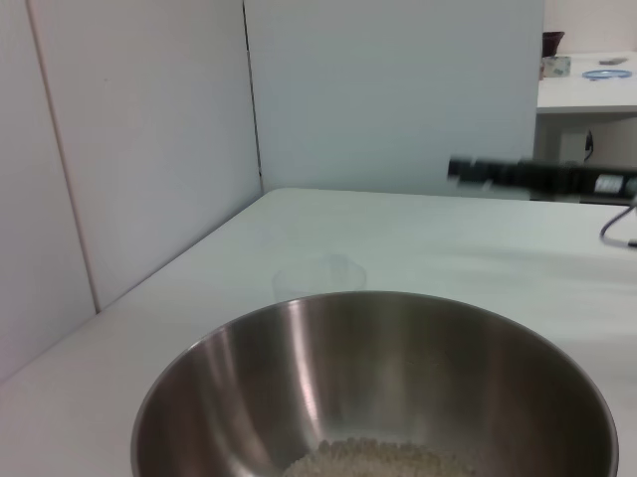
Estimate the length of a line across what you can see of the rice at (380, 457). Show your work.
Physical size: about 9.2 cm
Opposite edges: (303, 457), (454, 457)
Size in pixels = 454 - 303 = 151 px
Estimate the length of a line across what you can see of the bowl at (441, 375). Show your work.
Physical size: about 21.9 cm
Opposite edges: (154, 384), (592, 384)
Size in pixels = 592 - 154 = 438 px
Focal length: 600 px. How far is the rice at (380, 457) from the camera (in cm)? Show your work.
Depth = focal length * physical size / size in pixels = 600 * 9.2 / 151 = 36.6 cm
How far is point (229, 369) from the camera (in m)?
0.365
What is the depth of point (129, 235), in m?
0.628
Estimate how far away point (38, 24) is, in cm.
48.6
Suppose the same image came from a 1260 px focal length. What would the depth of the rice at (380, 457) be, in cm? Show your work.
Depth = focal length * physical size / size in pixels = 1260 * 9.2 / 151 = 76.8 cm
